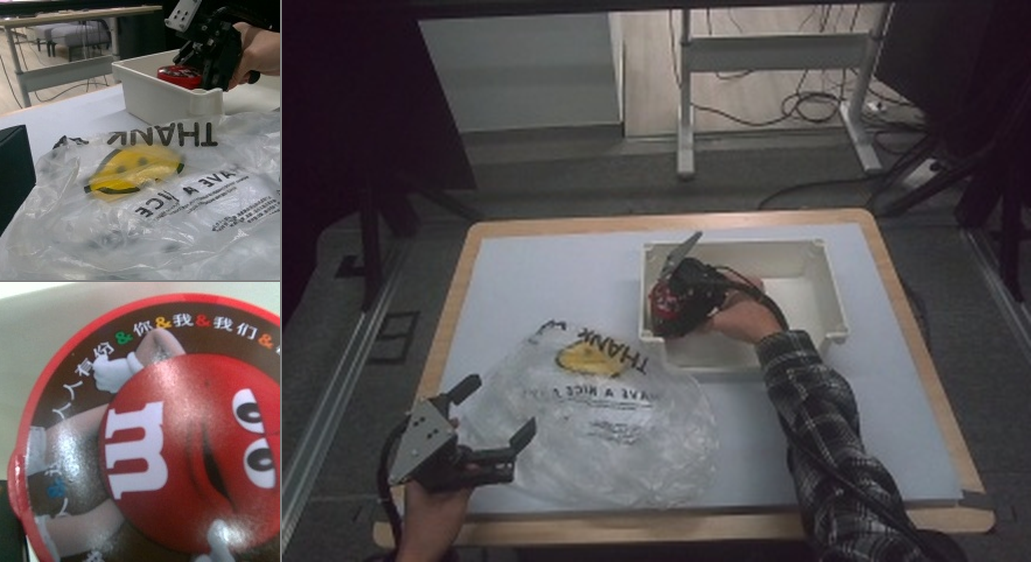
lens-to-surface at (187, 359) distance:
4.3 cm
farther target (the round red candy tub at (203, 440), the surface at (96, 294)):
the surface at (96, 294)
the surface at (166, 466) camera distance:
3.9 cm
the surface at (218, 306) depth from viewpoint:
4.6 cm
